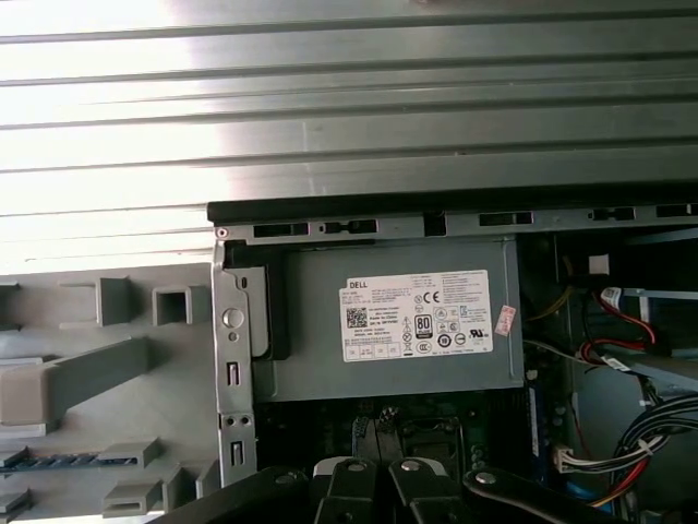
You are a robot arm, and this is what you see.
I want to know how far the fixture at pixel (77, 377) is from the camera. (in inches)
10.3 in
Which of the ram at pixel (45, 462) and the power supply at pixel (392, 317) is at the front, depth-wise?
the power supply
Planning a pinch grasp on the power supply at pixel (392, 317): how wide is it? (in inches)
3.1 in
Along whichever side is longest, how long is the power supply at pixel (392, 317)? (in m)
0.116 m
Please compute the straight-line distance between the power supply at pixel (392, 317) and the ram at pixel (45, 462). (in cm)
33.0 cm
